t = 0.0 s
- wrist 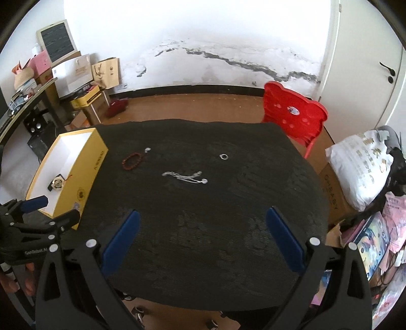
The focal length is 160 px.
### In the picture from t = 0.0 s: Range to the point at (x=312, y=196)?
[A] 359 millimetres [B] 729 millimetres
A

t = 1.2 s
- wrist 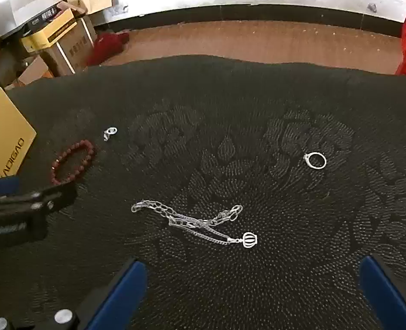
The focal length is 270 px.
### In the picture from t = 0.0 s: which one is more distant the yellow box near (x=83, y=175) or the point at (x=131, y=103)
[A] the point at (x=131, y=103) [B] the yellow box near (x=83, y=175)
A

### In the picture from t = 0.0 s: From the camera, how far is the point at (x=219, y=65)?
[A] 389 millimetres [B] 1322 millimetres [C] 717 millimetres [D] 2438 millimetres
B

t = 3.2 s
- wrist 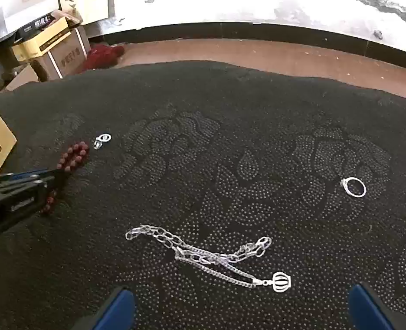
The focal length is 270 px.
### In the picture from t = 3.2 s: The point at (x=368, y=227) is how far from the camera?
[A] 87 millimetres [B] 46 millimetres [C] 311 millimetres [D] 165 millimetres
D

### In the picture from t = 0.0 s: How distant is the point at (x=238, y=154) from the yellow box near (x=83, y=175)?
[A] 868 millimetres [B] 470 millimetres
B

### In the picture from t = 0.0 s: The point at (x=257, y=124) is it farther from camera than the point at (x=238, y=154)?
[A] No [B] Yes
B

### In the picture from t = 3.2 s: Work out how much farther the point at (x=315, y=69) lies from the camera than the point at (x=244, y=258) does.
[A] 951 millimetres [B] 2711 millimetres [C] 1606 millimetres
A

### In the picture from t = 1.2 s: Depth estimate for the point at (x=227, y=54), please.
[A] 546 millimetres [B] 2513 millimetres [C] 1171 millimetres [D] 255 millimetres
C

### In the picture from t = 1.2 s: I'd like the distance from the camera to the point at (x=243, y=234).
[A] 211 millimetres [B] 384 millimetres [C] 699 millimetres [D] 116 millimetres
A

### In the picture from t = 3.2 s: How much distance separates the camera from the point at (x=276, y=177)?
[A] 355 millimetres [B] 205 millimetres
B

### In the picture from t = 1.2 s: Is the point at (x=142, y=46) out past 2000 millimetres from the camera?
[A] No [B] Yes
A

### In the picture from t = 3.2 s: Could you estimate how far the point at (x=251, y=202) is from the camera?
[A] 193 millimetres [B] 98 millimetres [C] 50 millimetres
A

